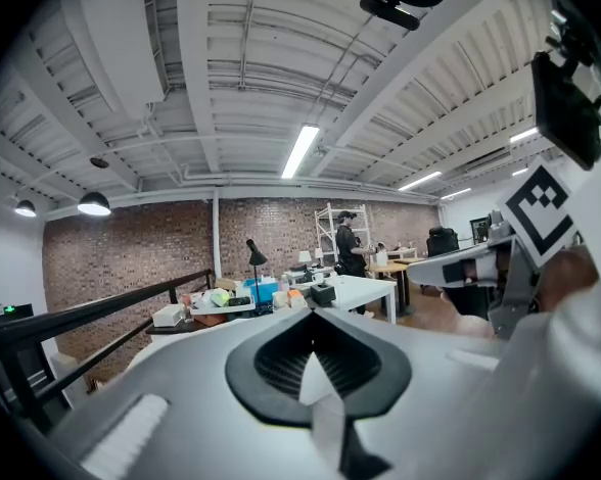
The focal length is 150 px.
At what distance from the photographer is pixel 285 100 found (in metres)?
1.538

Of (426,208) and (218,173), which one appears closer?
(218,173)

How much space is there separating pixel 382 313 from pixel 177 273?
363.3cm

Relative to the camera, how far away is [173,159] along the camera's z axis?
1.913 m

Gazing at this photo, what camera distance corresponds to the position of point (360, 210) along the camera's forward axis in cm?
321.2

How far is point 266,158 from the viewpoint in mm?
2780

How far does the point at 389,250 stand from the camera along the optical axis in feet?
13.659

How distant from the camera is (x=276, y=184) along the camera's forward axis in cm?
331.9

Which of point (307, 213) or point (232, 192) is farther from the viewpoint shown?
point (307, 213)

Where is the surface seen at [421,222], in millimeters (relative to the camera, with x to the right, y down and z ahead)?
(4613, -652, 4943)

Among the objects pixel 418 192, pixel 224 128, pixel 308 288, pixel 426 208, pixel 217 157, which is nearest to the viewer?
pixel 308 288

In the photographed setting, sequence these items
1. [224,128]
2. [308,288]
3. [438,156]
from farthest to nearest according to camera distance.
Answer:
[438,156] > [224,128] > [308,288]

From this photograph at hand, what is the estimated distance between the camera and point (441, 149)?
249.0 cm

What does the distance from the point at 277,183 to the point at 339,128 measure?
164.8 centimetres

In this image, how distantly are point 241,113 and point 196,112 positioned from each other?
2.060 feet

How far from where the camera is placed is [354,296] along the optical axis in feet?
3.371

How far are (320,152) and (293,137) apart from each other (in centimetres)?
68.9

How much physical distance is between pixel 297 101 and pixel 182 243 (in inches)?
121.34

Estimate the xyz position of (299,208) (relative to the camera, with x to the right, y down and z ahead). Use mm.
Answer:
(-14, -710, 3469)

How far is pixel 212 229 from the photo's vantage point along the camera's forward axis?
9.299 feet

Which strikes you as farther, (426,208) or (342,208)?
(426,208)

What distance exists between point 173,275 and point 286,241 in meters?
2.360

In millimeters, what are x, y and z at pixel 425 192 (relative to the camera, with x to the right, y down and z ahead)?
(4563, -1713, 4535)
